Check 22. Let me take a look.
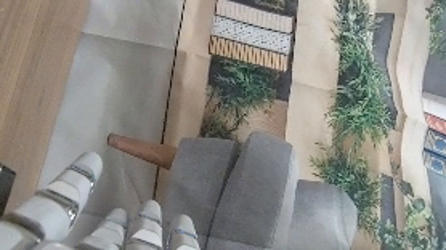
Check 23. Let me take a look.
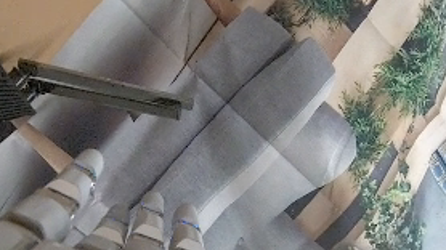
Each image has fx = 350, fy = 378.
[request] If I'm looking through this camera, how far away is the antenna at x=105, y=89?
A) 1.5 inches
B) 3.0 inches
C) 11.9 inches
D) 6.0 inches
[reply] C
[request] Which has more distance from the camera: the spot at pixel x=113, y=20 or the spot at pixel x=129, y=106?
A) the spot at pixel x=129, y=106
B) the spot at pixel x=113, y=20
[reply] B
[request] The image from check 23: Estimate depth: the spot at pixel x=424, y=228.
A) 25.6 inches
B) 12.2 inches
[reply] A
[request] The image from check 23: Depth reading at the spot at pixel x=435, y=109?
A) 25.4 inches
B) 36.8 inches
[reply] A
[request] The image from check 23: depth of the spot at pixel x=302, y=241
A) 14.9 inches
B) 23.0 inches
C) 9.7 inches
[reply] B
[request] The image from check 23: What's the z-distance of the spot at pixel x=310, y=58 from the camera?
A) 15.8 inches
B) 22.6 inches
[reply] B
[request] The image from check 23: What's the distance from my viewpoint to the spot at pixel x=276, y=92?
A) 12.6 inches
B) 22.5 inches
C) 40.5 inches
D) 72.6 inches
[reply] B
